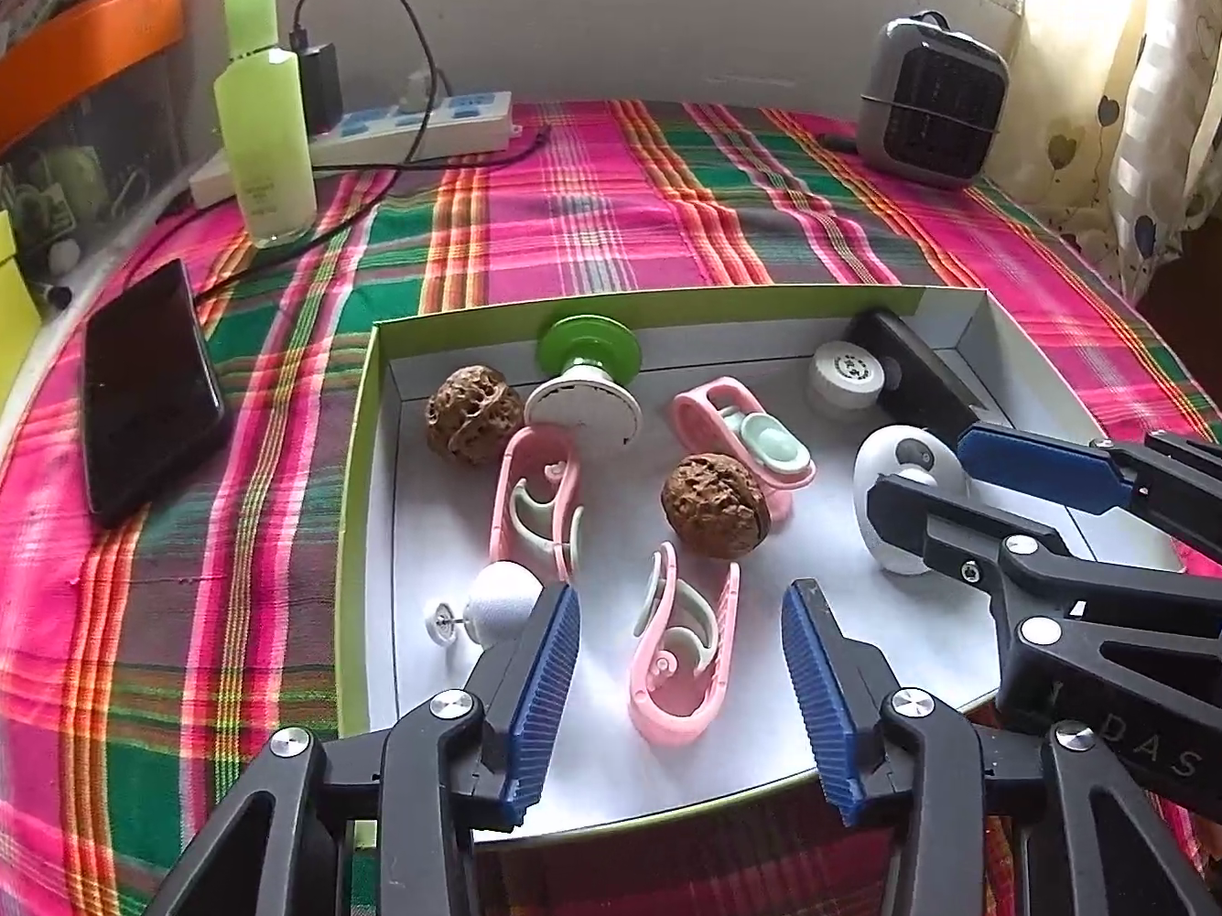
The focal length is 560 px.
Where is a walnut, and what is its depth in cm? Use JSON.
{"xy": [715, 505], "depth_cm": 14.2}
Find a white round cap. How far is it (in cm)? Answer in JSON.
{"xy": [846, 380], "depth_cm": 18.5}
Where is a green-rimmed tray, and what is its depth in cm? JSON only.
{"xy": [353, 525], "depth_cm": 11.7}
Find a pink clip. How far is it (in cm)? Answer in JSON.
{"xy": [685, 648], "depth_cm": 12.7}
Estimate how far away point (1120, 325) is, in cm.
30.5
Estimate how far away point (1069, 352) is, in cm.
26.3
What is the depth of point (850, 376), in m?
0.187
